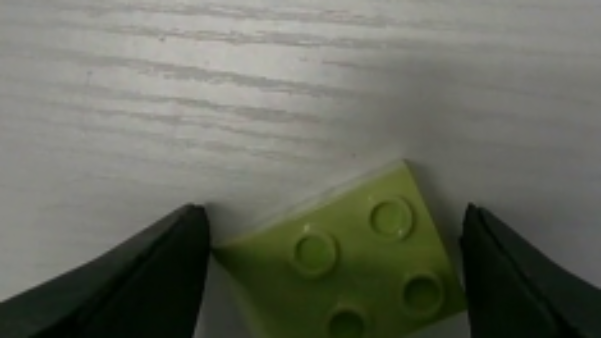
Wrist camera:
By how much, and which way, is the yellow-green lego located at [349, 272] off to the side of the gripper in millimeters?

Right: 4 millimeters

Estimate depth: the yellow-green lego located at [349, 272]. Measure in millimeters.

133 millimeters

